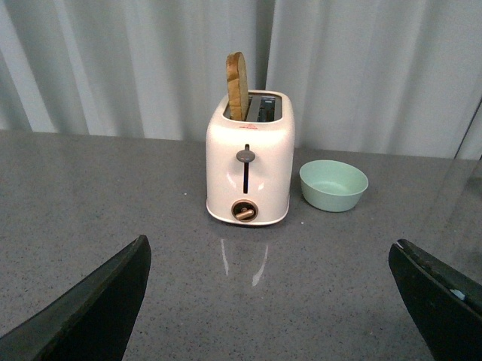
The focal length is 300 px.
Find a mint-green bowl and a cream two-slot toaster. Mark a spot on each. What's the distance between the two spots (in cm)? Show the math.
Mint-green bowl: pixel (334, 186), depth ~ 58.4 cm
Cream two-slot toaster: pixel (250, 152), depth ~ 38.7 cm
Offset across the image ~ 17.4 cm
Depth offset = 58.4 - 38.7 = 19.7 cm
Distance = sqrt(offset across the image**2 + depth offset**2) = sqrt(17.4**2 + 19.7**2) = 26.3 cm
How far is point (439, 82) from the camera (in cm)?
62.7
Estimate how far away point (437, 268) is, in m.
0.081
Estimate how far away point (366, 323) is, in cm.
34.2
